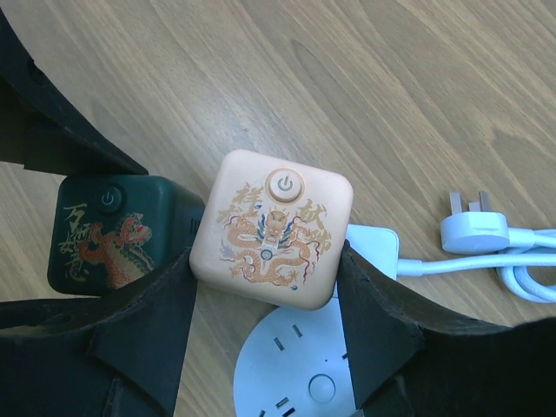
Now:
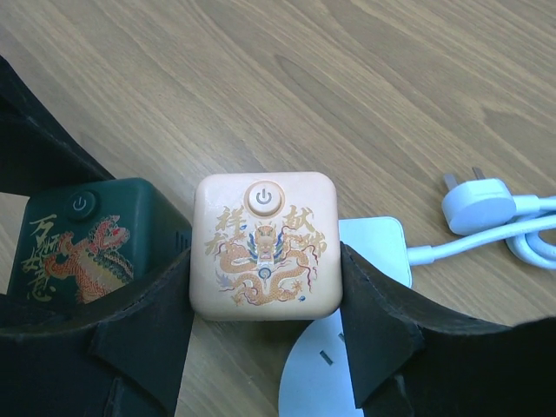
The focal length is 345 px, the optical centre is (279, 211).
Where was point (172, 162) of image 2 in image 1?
[177, 144]
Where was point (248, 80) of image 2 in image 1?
[260, 65]
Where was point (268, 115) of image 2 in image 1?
[275, 106]
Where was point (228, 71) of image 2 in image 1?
[242, 53]
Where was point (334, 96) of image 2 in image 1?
[344, 95]
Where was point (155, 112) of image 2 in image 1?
[165, 88]
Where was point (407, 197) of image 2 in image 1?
[396, 211]
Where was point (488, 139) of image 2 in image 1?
[490, 163]
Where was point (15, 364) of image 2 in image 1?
on the gripper
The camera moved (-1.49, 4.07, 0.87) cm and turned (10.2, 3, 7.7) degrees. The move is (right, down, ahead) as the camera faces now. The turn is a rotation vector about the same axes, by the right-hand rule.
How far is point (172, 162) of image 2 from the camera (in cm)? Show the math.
Same point in image 1: (177, 144)
Lens distortion: small
Without the rotation = (177, 144) rotated by (-10.2, -3, -7.7) degrees = (155, 221)
Parallax in y = 221 - 162 = 59 px
Pixels from centre = 221 - 211 = 10 px
Depth = (focal length * move down - pixels from centre * move ahead) / parallax = (345 * 4.07 - 10 * 0.87) / 59 = (1404.15 - 8.7) / 59 = 1395.45 / 59 = 23.7 cm
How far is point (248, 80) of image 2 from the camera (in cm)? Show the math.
Same point in image 1: (260, 65)
Lens distortion: small
Without the rotation = (260, 65) rotated by (-10.2, -3, -7.7) degrees = (229, 137)
Parallax in y = 137 - 80 = 57 px
Pixels from centre = 137 - 211 = -74 px
Depth = (focal length * move down - pixels from centre * move ahead) / parallax = (345 * 4.07 - (-74) * 0.87) / 57 = (1404.15 - (-64.38)) / 57 = 1468.53 / 57 = 25.8 cm
